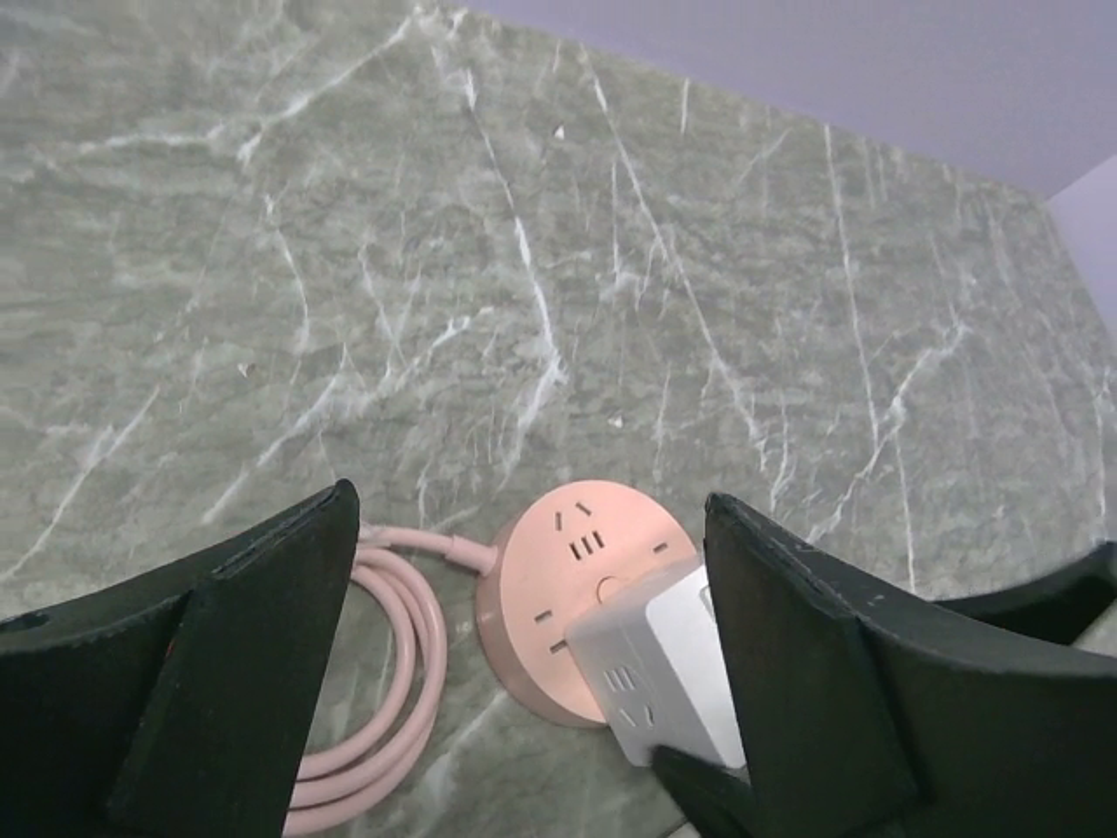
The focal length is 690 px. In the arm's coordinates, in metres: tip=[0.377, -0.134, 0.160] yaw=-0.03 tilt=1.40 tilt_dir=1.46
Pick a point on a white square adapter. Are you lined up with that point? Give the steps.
White square adapter: pixel (646, 650)
Where the gripper would land if lowered vertically: (378, 630)
Error right in the picture ≈ 0.072 m
Error up in the picture ≈ -0.013 m
Picture right, in the arm's axes = (cos(yaw), sin(yaw)) = (cos(-0.03), sin(-0.03)) = (1.000, -0.030)
Picture up, in the arm's axes = (-sin(yaw), cos(yaw)) = (0.030, 1.000)
Move = error right × picture right + error up × picture up = 0.072 × (1.000, -0.030) + (-0.013) × (0.030, 1.000) = (0.072, -0.015) m
Target = tip + move = (0.377, -0.134) + (0.072, -0.015) = (0.449, -0.149) m
Distance to move = √(0.072² + (-0.015)²) = 0.074 m
Lined up (within 0.02 m)? 0.074 ≥ 0.02, so no
